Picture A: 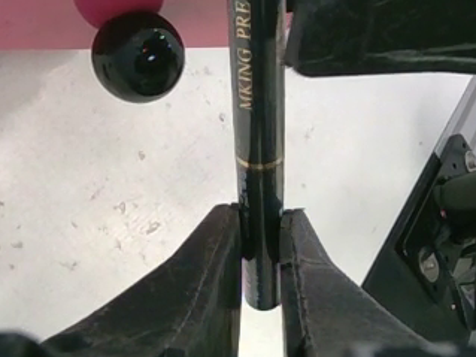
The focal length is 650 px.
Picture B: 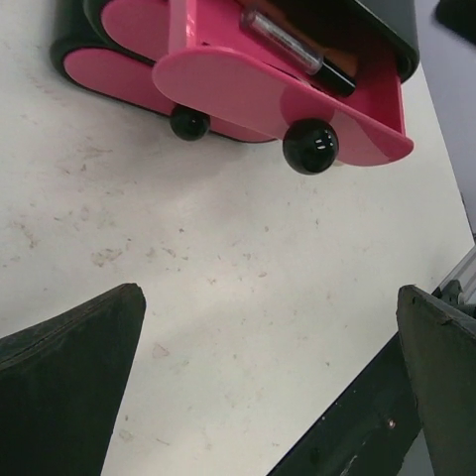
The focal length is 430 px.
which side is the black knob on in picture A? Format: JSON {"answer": "left"}
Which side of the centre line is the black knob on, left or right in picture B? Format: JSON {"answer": "right"}
